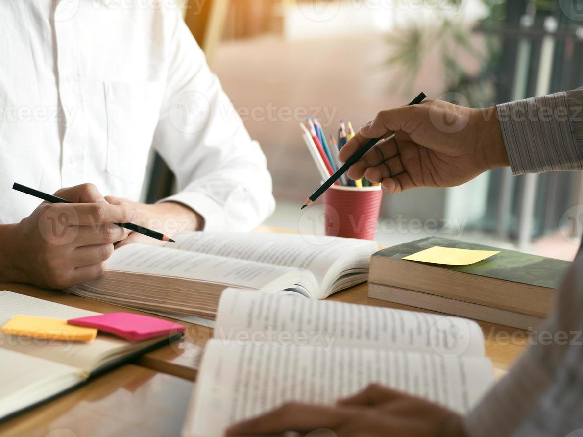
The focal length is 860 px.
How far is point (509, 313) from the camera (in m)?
0.915
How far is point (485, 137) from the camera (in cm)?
109.1
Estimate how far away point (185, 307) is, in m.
0.913
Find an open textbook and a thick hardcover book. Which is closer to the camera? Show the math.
Open textbook: at (326, 360), depth ≈ 73.0 cm
Thick hardcover book: at (474, 279), depth ≈ 92.6 cm
Depths: 73.0 < 92.6
Answer: open textbook
